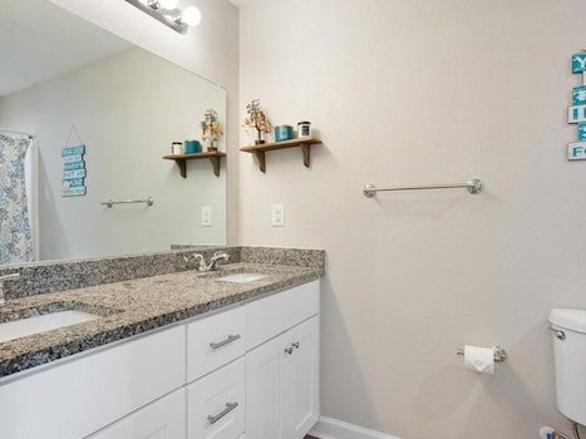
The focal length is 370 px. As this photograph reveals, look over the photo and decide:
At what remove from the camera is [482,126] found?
62.8 inches

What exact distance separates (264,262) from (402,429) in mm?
1023

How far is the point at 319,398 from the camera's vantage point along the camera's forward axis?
1898 mm

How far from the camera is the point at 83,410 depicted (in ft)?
2.44

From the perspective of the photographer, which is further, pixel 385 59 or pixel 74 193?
pixel 385 59

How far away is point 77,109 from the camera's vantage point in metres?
1.32

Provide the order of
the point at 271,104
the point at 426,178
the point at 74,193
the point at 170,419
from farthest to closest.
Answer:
the point at 271,104, the point at 426,178, the point at 74,193, the point at 170,419

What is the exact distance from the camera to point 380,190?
176cm

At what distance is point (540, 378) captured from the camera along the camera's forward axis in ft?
4.96

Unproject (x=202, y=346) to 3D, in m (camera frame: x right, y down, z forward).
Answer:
(-0.27, 0.38, 1.07)

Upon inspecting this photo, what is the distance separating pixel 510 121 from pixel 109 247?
5.46 feet

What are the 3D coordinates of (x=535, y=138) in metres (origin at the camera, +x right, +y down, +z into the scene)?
(0.92, -0.31, 1.51)

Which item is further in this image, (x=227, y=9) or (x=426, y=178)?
(x=227, y=9)

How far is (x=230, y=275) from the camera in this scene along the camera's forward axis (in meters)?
1.77

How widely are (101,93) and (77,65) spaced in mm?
127

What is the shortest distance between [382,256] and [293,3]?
55.5 inches

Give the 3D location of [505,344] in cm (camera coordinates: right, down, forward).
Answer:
(84, 50, 157)

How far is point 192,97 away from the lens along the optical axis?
182 cm

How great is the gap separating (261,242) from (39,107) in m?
1.23

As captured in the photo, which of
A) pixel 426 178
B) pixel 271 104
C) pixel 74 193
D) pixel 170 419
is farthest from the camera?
pixel 271 104

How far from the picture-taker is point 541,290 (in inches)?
59.4

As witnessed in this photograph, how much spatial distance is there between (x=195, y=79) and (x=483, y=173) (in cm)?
139
